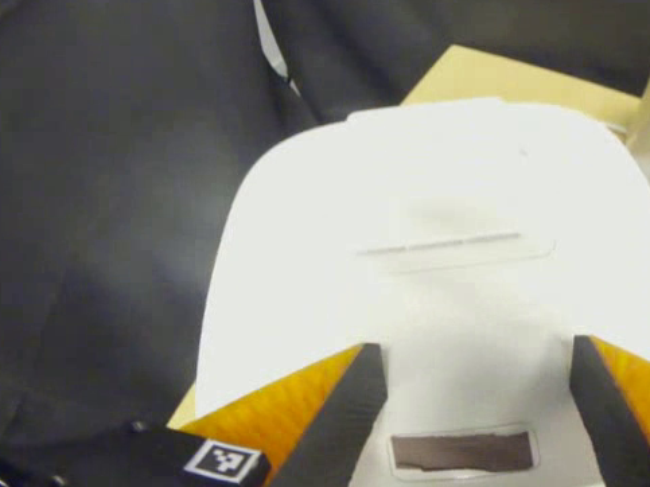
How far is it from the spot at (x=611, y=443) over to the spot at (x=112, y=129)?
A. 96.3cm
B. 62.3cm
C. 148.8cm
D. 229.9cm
B
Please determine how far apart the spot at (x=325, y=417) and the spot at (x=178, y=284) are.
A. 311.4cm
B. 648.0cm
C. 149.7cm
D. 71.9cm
D
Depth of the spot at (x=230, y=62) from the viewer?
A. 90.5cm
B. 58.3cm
B
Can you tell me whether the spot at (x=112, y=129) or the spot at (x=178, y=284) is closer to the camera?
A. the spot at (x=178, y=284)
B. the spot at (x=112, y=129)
B
